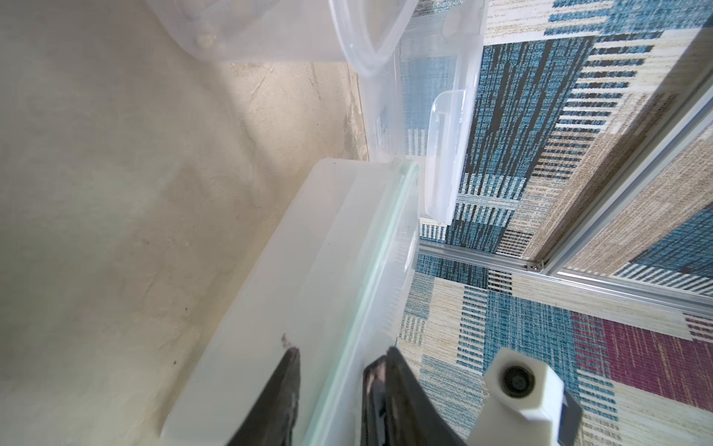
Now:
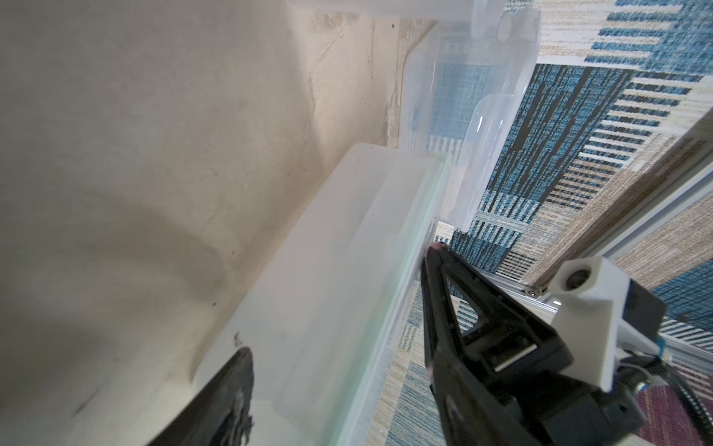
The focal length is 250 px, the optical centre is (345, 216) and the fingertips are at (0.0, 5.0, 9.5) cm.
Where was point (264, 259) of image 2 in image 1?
[226, 305]
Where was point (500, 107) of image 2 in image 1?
[455, 103]
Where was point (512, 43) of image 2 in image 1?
[457, 38]
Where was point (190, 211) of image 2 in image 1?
[124, 286]
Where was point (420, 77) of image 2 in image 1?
[380, 80]
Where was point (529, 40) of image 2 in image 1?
[472, 33]
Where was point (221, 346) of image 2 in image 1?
[189, 401]
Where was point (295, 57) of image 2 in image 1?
[219, 107]
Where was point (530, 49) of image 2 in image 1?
[474, 42]
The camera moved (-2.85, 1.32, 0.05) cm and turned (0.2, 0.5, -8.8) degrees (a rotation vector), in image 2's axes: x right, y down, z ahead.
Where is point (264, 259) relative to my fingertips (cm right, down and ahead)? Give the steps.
Match in image 1: (226, 305)
Lens distortion: small
With the camera's turn undone = (226, 305) rotated by (-0.2, -0.5, 8.8) degrees = (211, 287)
Parallax in x = 211 − 264 = -53 px
Pixels from centre = 211 − 345 = -134 px
Depth = (focal length × move right − pixels from centre × move ahead) / parallax = (250 × (-2.85) − (-134) × 0.05) / (-53) = (-712.5 − (-6.7)) / (-53) = -705.8 / (-53) = 13.3 cm
Right of the camera = (x − centre x) × depth / focal length = (264 − 345) × 13.3 / 250 = -4.3 cm
Down from the camera = (y − centre y) × depth / focal length = (259 − 216) × 13.3 / 250 = 2.3 cm
From the fingertips = (right, down, depth) − fingertips = (-4.3, 2.3, 13.3) − (0.0, 5.0, 9.5) = (-4.3, -2.7, 3.8) cm
Would the fingertips close on that exact spot? no
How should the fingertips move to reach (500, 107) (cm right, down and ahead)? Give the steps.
Match in image 1: (455, 103)
Lens distortion: small
With the camera's turn undone = (455, 103) rotated by (-0.2, -0.5, 8.8) degrees = (468, 122)
Parallax in x = 468 − 500 = -32 px
Pixels from centre = 468 − 345 = 123 px
Depth = (focal length × move right − pixels from centre × move ahead) / parallax = (250 × (-2.85) − 123 × 0.05) / (-32) = (-712.5 − 6.15) / (-32) = -718.65 / (-32) = 22.5 cm
Right of the camera ≈ 14.0 cm
Down from the camera ≈ -9.1 cm
From the fingertips = (right, down, depth) − fingertips = (14.0, -9.1, 22.5) − (0.0, 5.0, 9.5) = (14.0, -14.1, 13.0) cm
Would the fingertips close on that exact spot? no
